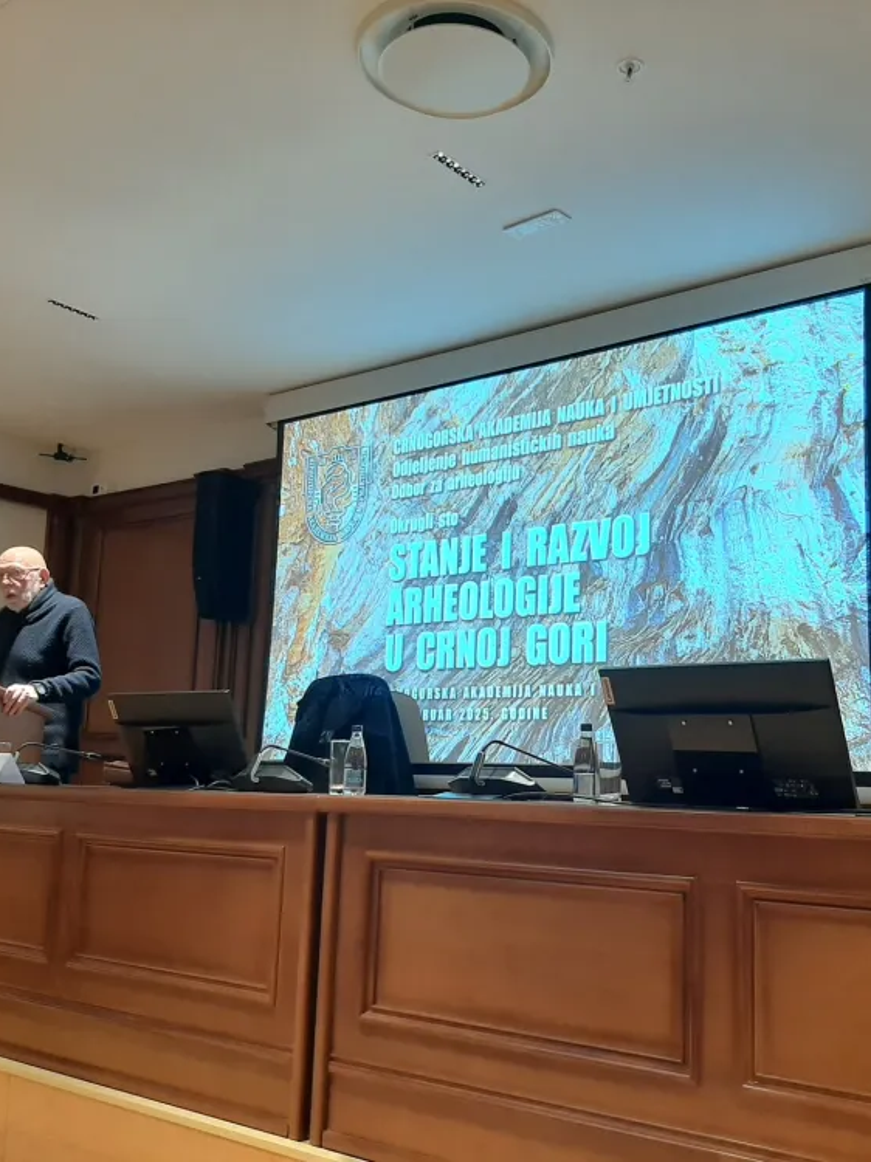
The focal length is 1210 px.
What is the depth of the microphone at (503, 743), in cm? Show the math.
Edge pixels: (470, 780), (557, 763)
True span across the view ≈ 22.4 cm
Span in pixels = √((557 - 470)² + (780 - 763)²) = 89 px
Depth = focal length · true span / span in pixels = 1210 · 22.4 / 89 = 304.5 cm
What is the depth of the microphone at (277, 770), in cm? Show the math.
Edge pixels: (247, 767), (327, 770)
True span across the view ≈ 21.6 cm
Span in pixels = √((327 - 247)² + (770 - 767)²) = 80 px
Depth = focal length · true span / span in pixels = 1210 · 21.6 / 80 = 326.7 cm
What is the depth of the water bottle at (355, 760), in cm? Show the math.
Edge pixels: (357, 725), (353, 796)
True span across the view ≈ 17.6 cm
Span in pixels = √((357 - 353)² + (796 - 725)²) = 71 px
Depth = focal length · true span / span in pixels = 1210 · 17.6 / 71 = 299.9 cm
